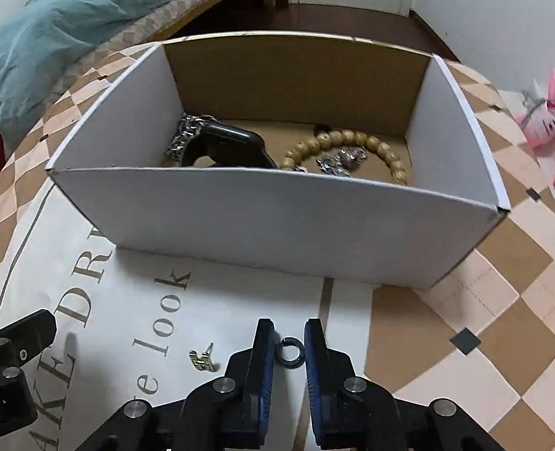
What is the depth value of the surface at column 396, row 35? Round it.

roughly 140 cm

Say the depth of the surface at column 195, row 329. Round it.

roughly 13 cm

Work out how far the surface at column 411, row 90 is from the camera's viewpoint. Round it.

roughly 16 cm

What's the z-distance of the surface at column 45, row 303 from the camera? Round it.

roughly 14 cm

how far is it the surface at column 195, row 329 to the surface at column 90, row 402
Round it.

roughly 7 cm

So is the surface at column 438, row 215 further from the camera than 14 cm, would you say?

no

